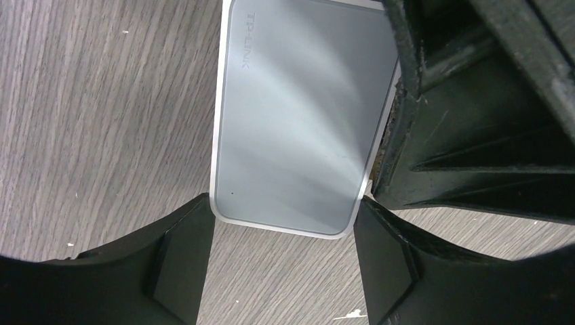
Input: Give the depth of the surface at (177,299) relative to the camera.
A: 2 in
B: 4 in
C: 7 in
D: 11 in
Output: B
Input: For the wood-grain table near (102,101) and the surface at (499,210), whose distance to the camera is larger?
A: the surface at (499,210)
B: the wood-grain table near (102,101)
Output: B
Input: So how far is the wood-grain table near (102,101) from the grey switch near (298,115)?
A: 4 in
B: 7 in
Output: A
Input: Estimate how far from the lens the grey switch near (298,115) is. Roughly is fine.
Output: 5 in
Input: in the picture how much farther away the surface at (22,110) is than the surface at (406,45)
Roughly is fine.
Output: 3 in
